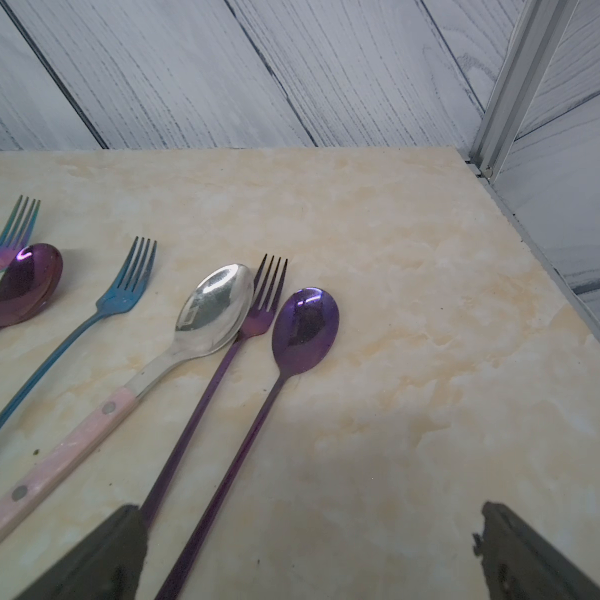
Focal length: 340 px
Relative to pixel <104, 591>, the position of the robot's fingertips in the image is higher.
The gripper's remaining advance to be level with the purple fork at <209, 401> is 3.1 inches.
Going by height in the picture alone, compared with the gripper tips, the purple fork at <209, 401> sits higher.
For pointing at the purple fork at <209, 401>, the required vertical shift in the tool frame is down.
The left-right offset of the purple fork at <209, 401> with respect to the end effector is 2.5 inches to the left.
